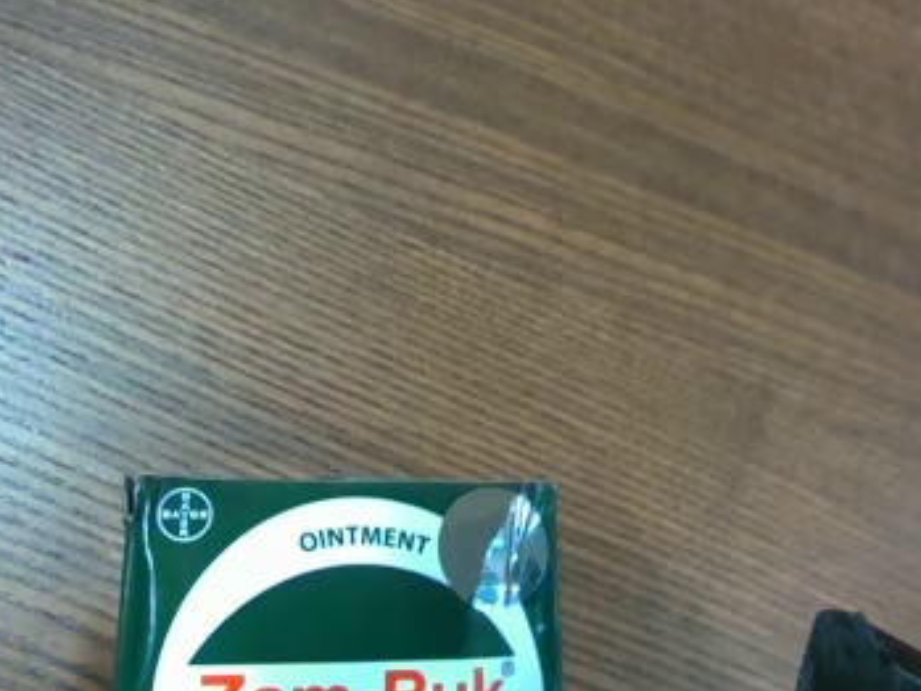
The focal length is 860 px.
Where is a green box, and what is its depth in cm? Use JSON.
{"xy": [336, 687], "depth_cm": 11.6}
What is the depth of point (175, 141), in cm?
15.9
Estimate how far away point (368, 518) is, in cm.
12.2
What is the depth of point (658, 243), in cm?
17.3
